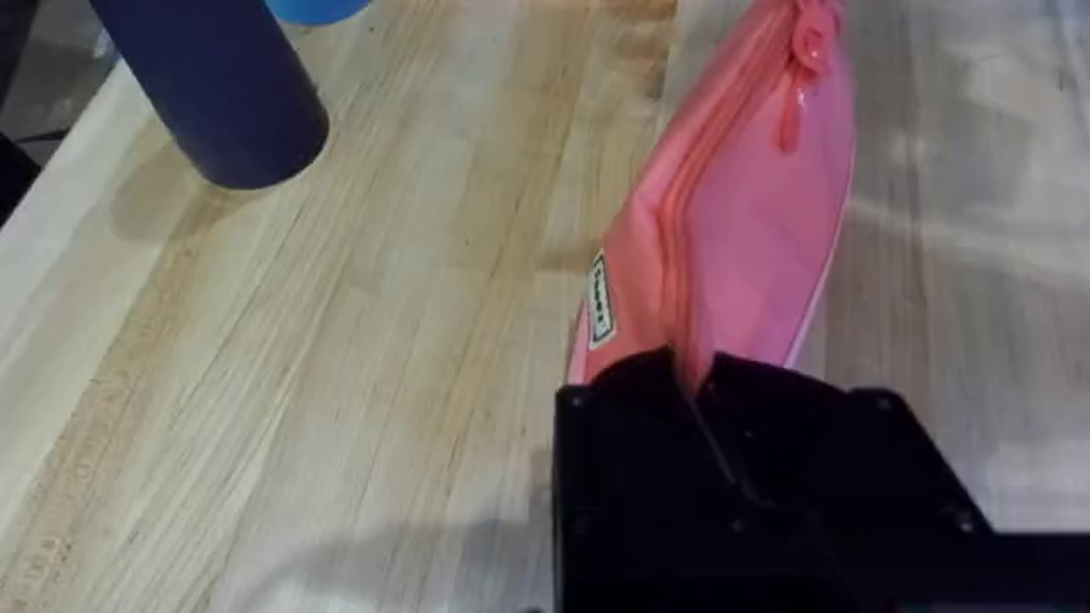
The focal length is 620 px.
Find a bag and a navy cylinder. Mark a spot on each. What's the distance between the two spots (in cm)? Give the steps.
Bag: at (746, 203), depth ≈ 22.6 cm
Navy cylinder: at (206, 50), depth ≈ 26.2 cm
Offset in the image plane ≈ 22.7 cm
Depth offset = 26.2 - 22.6 = 3.6 cm
Straight-line distance = √(offset in the image plane² + depth offset²) = √(22.7² + 3.6²) = 23.0 cm
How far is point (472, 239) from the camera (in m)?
0.307
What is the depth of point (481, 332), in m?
0.285
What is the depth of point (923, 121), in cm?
33.6
